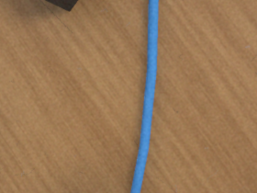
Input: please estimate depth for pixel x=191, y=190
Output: 18.2 cm
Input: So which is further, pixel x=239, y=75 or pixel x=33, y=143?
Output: pixel x=33, y=143
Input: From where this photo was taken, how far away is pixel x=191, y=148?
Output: 18.0 cm
